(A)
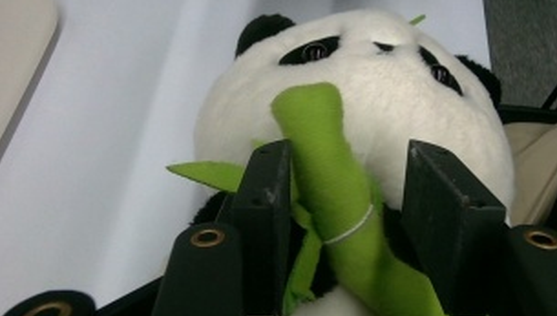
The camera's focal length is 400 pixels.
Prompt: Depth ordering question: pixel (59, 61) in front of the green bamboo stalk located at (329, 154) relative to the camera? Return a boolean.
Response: False

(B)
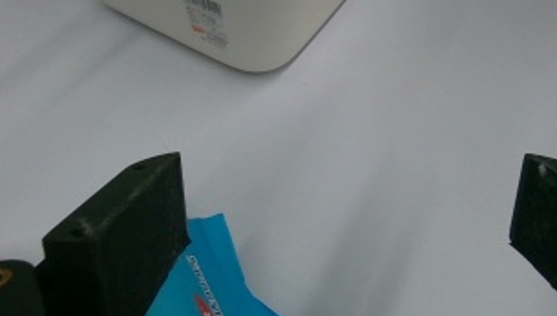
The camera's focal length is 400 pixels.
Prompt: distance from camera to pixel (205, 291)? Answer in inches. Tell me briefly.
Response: Looks like 6.3in.

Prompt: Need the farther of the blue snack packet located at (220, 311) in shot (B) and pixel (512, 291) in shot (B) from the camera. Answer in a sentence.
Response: My answer is pixel (512, 291) in shot (B).

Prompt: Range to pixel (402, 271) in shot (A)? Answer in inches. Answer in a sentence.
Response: That's 3.7in.

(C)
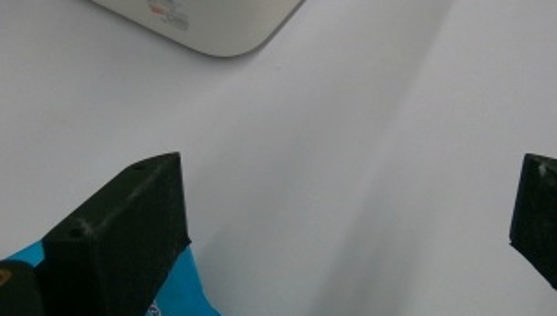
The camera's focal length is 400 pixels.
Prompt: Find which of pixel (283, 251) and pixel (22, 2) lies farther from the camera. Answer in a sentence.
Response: Pixel (22, 2) is the more distant one.

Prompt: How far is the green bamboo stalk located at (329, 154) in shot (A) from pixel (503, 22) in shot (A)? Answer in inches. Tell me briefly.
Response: Straight line: 48.5in.

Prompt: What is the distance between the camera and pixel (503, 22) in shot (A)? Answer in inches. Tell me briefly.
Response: About 42.4in from the camera.

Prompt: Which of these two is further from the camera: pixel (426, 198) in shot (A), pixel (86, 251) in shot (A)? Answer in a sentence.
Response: It's pixel (86, 251) in shot (A).

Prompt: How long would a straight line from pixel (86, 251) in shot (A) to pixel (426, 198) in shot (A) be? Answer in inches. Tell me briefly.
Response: Somewhere around 8.3in.

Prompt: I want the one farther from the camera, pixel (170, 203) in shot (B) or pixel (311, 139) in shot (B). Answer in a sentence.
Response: I think pixel (311, 139) in shot (B).

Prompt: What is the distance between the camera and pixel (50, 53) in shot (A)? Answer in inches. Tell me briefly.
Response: Depth: 11.6in.

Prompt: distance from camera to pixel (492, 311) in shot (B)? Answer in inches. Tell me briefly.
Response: 7.8in or so.

